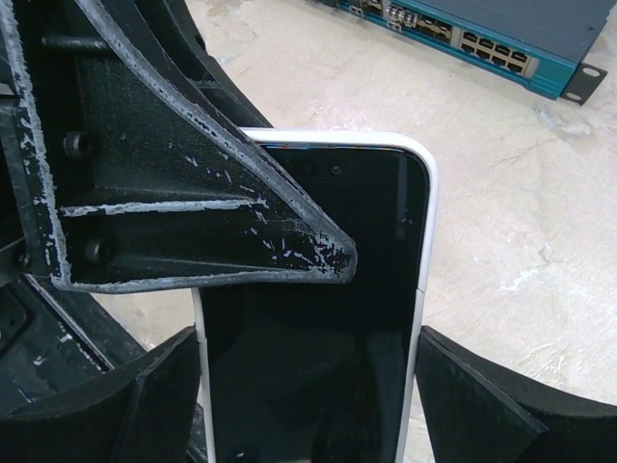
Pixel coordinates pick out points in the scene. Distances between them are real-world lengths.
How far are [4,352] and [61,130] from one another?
376mm

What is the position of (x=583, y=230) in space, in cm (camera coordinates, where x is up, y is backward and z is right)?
(0.1, -30.8, 20.7)

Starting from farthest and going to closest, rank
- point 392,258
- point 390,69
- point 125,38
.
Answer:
point 390,69, point 392,258, point 125,38

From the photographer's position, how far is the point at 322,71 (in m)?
0.393

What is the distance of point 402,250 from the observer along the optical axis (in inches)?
5.00

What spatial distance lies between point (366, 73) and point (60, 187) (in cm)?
33.0

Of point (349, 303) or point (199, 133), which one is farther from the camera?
point (349, 303)

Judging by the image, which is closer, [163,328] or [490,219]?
[490,219]

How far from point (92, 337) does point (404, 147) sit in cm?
35.4

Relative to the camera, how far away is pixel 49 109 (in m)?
0.096

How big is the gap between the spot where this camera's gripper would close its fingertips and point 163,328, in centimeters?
25.3

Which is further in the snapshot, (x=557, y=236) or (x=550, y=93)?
(x=550, y=93)

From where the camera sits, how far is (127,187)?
113 mm

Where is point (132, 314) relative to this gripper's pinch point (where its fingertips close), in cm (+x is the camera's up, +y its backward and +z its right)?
(-4.5, -22.2, -15.6)

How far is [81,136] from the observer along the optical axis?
0.104m

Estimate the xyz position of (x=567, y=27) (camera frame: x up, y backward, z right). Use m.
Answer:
(0.152, -0.307, 0.193)

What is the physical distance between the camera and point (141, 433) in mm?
82

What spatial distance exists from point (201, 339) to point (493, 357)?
0.801 feet

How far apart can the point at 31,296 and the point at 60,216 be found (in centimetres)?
35.3

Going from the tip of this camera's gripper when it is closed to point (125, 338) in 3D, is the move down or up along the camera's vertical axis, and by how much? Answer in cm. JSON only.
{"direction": "down", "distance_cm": 6.5}

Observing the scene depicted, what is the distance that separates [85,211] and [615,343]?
335mm

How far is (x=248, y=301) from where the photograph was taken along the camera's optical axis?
131mm

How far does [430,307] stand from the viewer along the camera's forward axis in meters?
0.318

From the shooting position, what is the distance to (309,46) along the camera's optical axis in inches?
15.89

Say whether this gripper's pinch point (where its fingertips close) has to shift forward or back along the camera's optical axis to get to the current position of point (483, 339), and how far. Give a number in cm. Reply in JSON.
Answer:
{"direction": "forward", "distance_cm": 15.6}

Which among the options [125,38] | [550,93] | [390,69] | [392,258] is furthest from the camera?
[390,69]

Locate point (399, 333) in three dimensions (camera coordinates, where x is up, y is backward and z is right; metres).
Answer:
(-0.032, -0.133, 0.029)
